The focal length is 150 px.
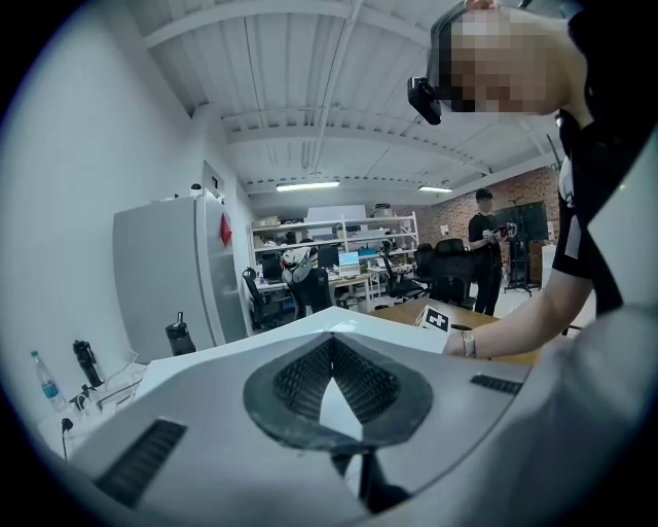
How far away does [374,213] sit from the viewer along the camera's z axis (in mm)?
3651

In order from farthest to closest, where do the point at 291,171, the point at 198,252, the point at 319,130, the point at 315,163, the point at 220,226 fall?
the point at 291,171 > the point at 315,163 > the point at 319,130 > the point at 220,226 > the point at 198,252

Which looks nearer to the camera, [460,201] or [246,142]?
[246,142]

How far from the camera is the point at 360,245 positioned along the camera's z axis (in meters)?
4.125

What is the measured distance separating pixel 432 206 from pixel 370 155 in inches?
127.37

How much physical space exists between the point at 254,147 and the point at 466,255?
306.5cm

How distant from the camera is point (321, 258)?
9.510ft

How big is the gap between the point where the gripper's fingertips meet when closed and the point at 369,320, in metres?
0.238

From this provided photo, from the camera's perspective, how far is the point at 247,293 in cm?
210.8

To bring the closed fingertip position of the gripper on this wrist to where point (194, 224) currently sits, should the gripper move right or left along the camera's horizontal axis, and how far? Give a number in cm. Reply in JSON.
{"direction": "left", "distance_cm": 57.7}

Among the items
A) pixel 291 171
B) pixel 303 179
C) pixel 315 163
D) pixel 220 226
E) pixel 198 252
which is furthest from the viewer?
pixel 303 179

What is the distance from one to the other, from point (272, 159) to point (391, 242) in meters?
3.765

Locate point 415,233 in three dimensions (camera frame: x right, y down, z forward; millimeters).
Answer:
(2203, -657, 3663)

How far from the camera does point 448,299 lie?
133.5cm

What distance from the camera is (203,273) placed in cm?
53.7

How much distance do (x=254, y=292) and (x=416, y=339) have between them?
2063mm

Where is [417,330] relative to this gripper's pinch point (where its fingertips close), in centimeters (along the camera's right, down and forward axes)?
(14.8, 7.5, 13.0)

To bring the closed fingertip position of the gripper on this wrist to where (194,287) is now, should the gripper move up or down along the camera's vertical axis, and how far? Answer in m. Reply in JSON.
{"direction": "down", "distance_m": 0.068}

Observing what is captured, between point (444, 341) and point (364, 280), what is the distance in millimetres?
2191

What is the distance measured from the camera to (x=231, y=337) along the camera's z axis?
0.650 m

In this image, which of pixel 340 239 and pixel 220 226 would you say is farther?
pixel 340 239

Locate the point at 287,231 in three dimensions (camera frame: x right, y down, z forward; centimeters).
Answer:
(-99.0, -64.4, 350.9)

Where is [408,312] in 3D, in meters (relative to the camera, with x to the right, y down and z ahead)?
(0.514, 0.352, 0.923)

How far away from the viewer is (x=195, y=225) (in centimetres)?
52.7

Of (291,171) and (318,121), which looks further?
(291,171)

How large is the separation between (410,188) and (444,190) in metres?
0.933

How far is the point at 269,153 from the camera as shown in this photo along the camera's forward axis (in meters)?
2.190
